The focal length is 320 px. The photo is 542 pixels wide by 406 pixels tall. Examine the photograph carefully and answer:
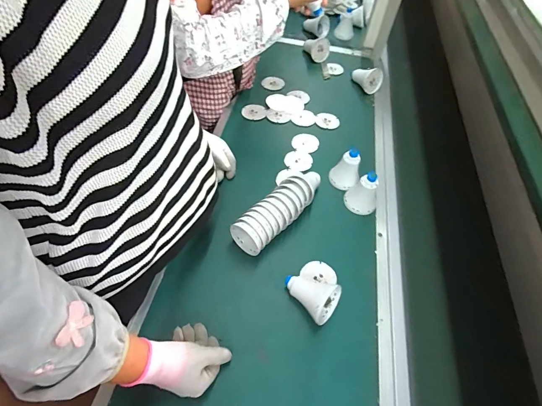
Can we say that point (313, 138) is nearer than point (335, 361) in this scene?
No

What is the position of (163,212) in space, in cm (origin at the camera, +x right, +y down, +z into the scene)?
(-13.3, 1.1, 39.5)

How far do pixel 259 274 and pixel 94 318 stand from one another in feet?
0.94

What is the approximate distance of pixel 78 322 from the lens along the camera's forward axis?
302 millimetres

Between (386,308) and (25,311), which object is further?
(386,308)

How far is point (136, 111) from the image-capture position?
0.29 meters

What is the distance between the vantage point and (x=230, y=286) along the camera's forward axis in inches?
21.48

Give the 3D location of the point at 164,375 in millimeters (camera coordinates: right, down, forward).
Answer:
(-129, 208, 385)

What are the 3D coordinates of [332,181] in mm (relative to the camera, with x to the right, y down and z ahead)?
(132, -46, 682)

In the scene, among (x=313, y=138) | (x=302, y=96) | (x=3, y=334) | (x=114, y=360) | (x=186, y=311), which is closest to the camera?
(x=3, y=334)

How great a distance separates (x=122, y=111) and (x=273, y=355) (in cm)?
38.9

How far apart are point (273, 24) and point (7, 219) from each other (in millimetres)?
529

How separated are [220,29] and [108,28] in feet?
1.19

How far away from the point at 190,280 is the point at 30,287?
0.968 feet

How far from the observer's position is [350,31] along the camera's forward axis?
40.78 inches

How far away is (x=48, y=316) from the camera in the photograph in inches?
10.66

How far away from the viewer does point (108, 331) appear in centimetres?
31.9

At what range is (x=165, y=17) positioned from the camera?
33.4cm

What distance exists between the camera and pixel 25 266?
266 millimetres

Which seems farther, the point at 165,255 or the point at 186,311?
the point at 186,311

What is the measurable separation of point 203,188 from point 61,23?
0.903 ft

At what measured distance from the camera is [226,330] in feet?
1.64

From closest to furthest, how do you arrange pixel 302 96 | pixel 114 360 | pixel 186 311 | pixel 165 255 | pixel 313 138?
pixel 114 360 < pixel 165 255 < pixel 186 311 < pixel 313 138 < pixel 302 96
